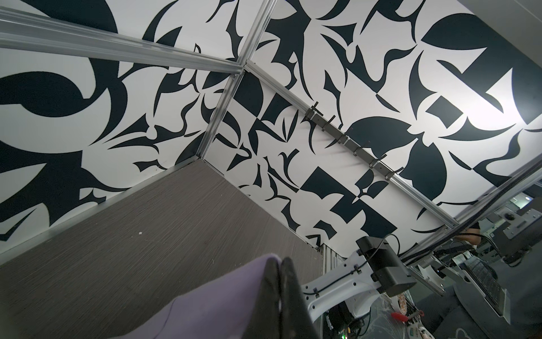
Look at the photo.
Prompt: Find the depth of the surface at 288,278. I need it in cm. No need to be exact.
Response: 8cm or so.

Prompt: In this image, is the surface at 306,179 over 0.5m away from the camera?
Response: yep

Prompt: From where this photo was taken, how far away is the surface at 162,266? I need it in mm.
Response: Roughly 484mm.

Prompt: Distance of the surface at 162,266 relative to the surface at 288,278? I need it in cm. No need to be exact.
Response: I'd say 55cm.

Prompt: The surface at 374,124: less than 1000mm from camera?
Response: yep

